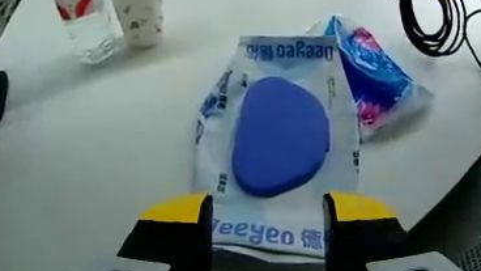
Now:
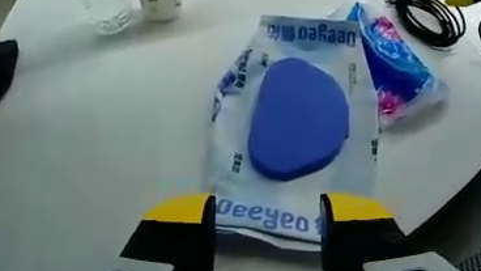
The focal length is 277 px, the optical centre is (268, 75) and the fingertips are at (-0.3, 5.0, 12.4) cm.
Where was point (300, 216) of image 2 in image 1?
[285, 230]
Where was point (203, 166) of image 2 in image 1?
[189, 188]
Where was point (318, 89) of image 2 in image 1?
[297, 105]
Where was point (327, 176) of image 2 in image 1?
[310, 189]
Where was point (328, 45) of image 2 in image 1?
[306, 61]
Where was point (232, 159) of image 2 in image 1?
[217, 179]
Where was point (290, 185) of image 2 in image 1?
[274, 201]
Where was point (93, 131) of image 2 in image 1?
[83, 159]
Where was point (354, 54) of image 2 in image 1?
[332, 68]
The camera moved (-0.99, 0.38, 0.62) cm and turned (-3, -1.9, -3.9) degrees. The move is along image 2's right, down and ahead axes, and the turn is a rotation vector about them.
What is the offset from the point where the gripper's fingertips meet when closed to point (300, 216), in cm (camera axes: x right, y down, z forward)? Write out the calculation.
Same point in image 1: (285, 230)
Lens distortion: too large to triangulate
Depth by eye: about 15.0 cm
Right of the camera: about 1.9 cm
Down from the camera: about 8.4 cm
From the fingertips = (right, down, depth) - fingertips = (1.9, 8.4, 15.0) - (-0.3, 5.0, 12.4) = (2.2, 3.4, 2.6) cm
Between the fingers? no
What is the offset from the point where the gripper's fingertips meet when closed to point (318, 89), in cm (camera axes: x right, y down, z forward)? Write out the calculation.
Same point in image 1: (297, 105)
Lens distortion: small
Corrected for the turn = (297, 105) rotated by (3, 1.9, 3.9) degrees = (305, 93)
Shift in x = 305 - 318 = -13 px
Pixels from centre = 305 - 268 = 37 px
Depth = (focal length * move right - pixels from centre * move ahead) / shift = (277 * (-0.99) - 37 * 0.62) / (-13) = (-274.23 - 22.94) / (-13) = -297.17 / (-13) = 22.9 cm
Right of the camera = (x - centre x) * depth / focal length = (318 - 268) * 22.9 / 277 = 4.1 cm
Down from the camera = (y - centre y) * depth / focal length = (89 - 75) * 22.9 / 277 = 1.2 cm
From the fingertips = (right, down, depth) - fingertips = (4.1, 1.2, 22.9) - (-0.3, 5.0, 12.4) = (4.4, -3.8, 10.5) cm
Between the fingers? no
